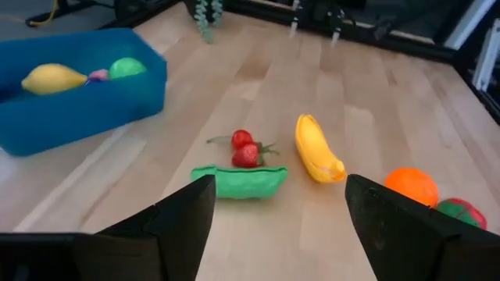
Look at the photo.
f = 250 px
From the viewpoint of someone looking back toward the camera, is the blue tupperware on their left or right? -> Right.
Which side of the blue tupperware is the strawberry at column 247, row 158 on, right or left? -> Right.
